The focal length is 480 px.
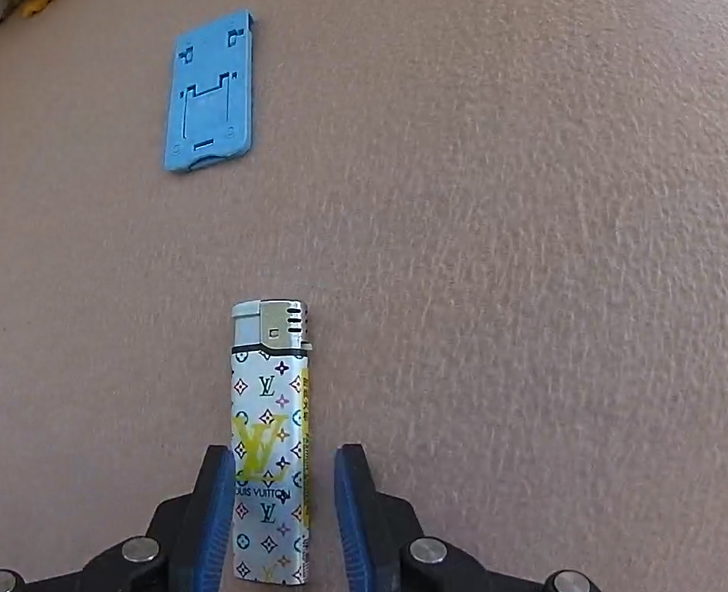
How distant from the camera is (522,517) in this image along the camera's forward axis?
0.367 feet

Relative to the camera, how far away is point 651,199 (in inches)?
4.86

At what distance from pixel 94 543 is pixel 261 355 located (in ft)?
0.344

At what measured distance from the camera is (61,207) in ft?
0.629

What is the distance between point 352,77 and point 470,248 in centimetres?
7.9

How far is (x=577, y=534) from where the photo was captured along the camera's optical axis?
106mm

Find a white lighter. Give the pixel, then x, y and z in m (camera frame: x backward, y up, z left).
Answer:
[273,443], at (-0.125, -0.040, 0.024)

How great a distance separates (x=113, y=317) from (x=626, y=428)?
177 millimetres

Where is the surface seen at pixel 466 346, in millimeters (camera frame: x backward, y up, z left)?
(-128, -13, -28)

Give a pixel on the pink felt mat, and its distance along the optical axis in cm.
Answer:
(552, 149), 13.6 cm

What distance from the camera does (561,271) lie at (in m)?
0.126

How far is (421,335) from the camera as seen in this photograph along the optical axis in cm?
13.2

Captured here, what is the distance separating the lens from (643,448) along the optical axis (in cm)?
10.8

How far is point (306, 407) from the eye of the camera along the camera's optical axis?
0.130 m

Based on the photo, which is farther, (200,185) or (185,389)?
(200,185)

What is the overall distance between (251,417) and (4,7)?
0.468 m

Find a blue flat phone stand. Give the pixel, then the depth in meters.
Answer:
(212, 99), 0.172 meters

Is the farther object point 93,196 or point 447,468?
point 93,196

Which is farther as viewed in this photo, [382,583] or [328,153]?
[328,153]

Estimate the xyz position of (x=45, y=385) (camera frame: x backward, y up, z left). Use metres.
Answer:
(-0.167, -0.036, 0.134)
